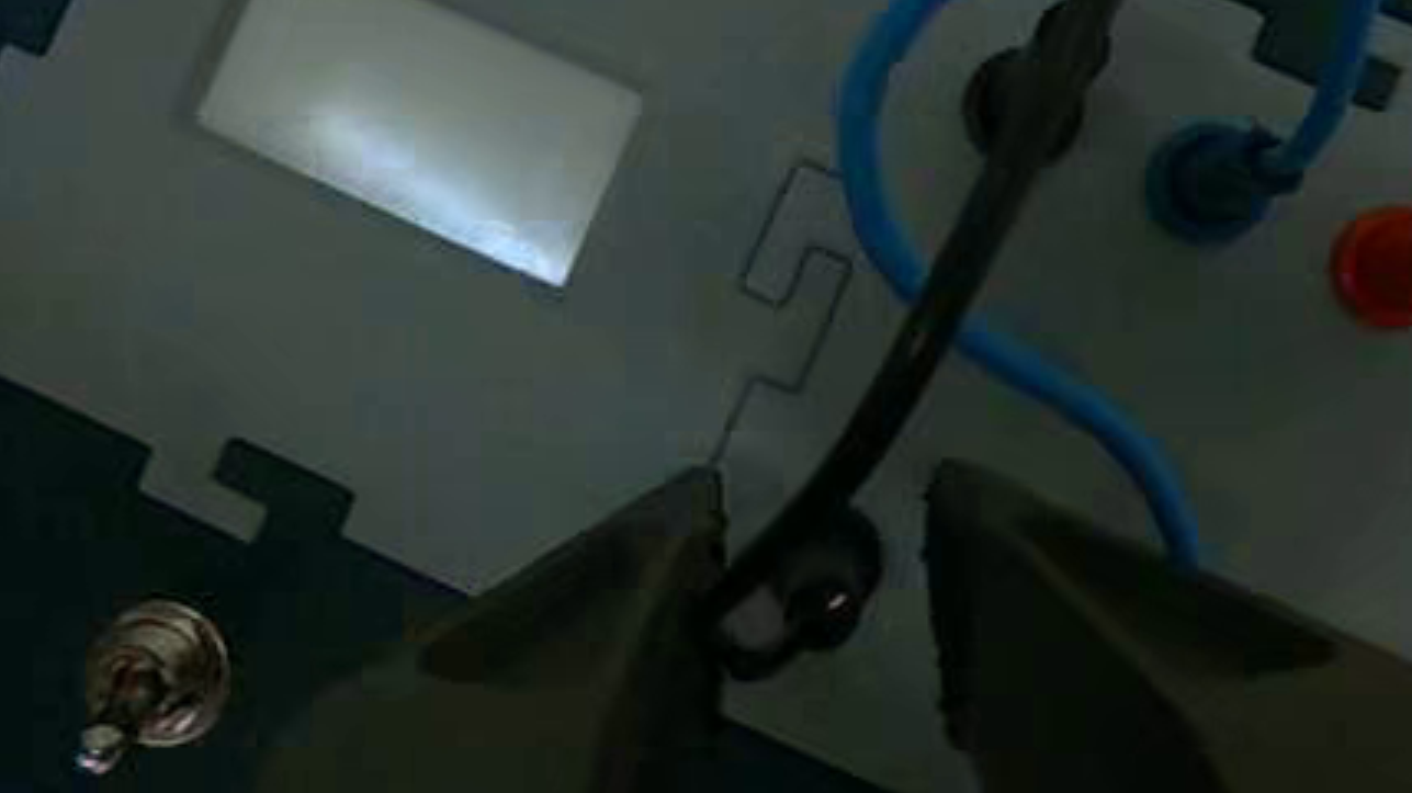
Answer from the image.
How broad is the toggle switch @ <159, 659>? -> 0.6 in.
